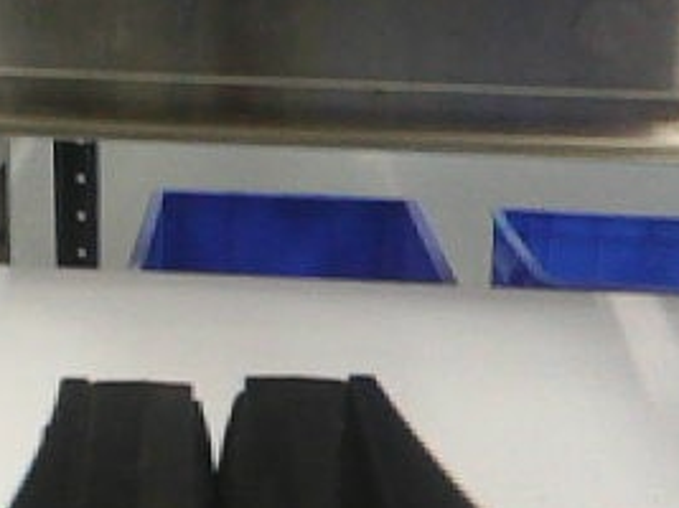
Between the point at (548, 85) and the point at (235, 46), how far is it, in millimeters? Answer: 148 millimeters.
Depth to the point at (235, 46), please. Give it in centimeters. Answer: 58.8 centimeters.
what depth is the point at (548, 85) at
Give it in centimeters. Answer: 59.9 centimeters.
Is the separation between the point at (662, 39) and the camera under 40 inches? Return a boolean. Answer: True
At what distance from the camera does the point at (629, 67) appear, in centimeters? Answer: 60.0 centimeters.
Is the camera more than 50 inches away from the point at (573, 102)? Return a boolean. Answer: False
